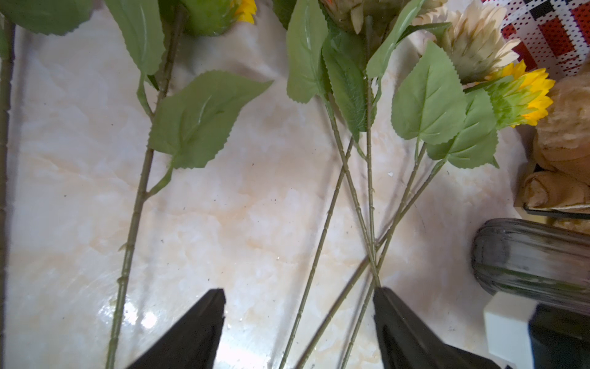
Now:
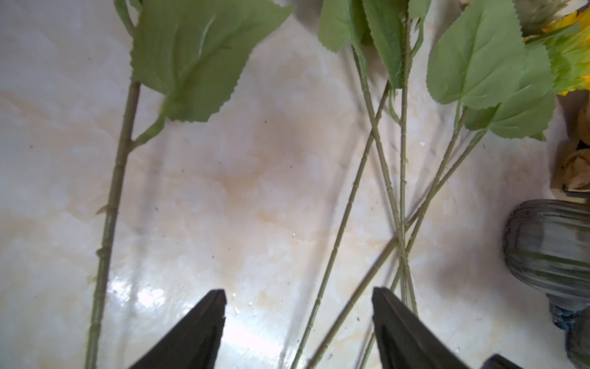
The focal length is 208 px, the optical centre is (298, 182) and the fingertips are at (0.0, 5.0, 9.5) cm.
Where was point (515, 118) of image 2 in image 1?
[467, 151]
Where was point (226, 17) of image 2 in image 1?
[220, 94]
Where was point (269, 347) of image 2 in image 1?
[257, 358]
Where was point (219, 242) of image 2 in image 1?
[213, 267]
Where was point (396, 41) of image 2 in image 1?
[360, 94]
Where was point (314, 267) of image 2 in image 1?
[297, 285]
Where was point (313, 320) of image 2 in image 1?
[295, 332]
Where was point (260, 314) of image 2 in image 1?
[249, 329]
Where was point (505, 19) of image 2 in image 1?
[447, 73]
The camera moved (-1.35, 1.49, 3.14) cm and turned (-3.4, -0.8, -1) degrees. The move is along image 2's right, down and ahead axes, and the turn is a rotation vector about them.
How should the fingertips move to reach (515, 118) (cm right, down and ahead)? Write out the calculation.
In image 1: (467, 151)
Lens distortion: small
Corrected for the turn = (467, 151) rotated by (3.4, 0.8, 1) degrees = (474, 141)
Parallax in x = 474 − 515 = -41 px
Pixels from centre = 474 − 298 = 176 px
Depth = (focal length × move right − pixels from centre × move ahead) / parallax = (208 × (-1.35) − 176 × 3.14) / (-41) = (-280.8 − 552.64) / (-41) = -833.44 / (-41) = 20.3 cm
Right of the camera ≈ 21.3 cm
Down from the camera ≈ -5.9 cm
From the fingertips = (right, down, depth) − fingertips = (21.3, -5.9, 20.3) − (0.0, 5.0, 9.5) = (21.3, -10.9, 10.8) cm
Between the fingers? no
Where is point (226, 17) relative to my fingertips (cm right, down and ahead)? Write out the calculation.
In image 1: (220, 94)
Lens distortion: small
Corrected for the turn = (220, 94) rotated by (3.4, 0.8, 1) degrees = (223, 78)
Parallax in y = 78 − 17 = 61 px
Pixels from centre = 78 − 182 = -104 px
Depth = (focal length × move down − pixels from centre × move ahead) / parallax = (208 × 1.49 − (-104) × 3.14) / 61 = (309.92 − (-326.56)) / 61 = 636.48 / 61 = 10.4 cm
Right of the camera ≈ -3.6 cm
Down from the camera ≈ -7.8 cm
From the fingertips = (right, down, depth) − fingertips = (-3.6, -7.8, 10.4) − (0.0, 5.0, 9.5) = (-3.6, -12.8, 0.9) cm
Between the fingers? no
